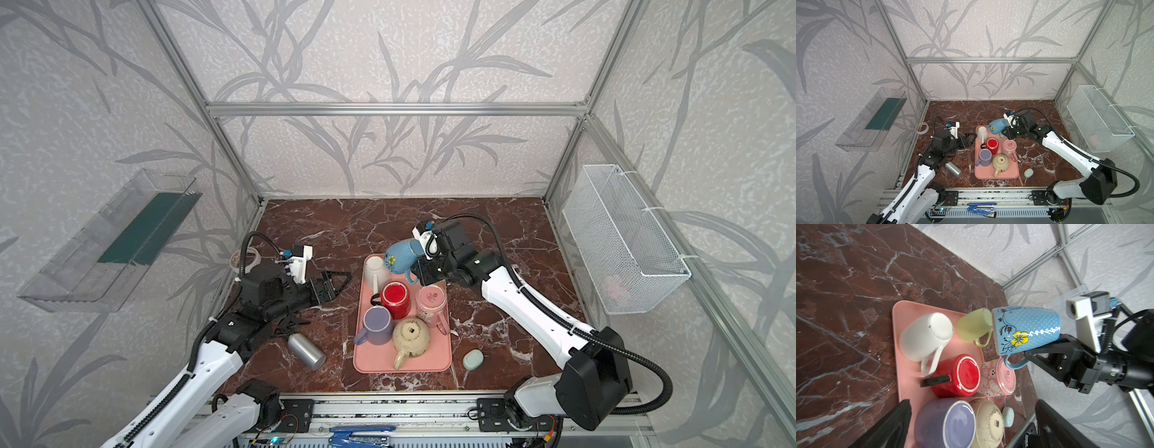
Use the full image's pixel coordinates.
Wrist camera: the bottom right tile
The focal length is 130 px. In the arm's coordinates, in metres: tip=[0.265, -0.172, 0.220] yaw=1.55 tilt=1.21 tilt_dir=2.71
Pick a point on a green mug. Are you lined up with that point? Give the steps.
Green mug: pixel (974, 329)
Where the gripper would land if it went straight down: (883, 416)
Gap right in the image ~ 0.144 m
Gap up in the image ~ 0.203 m
Image right, in the arm's axes = (cos(yaw), sin(yaw)) = (cos(1.55), sin(1.55)) = (0.021, 1.000)
Image up, in the arm's axes = (-sin(yaw), cos(yaw)) = (-1.000, 0.021)
Move = gap right * image right + gap up * image up = 0.144 * (0.021, 1.000) + 0.203 * (-1.000, 0.021) = (-0.200, 0.148) m
New position = tip + move = (0.265, -0.172) + (-0.200, 0.148) = (0.065, -0.024) m
Distance to move = sqrt((-0.200)**2 + 0.148**2) = 0.249 m
Lined up (within 0.02 m)? 0.249 >= 0.02, so no
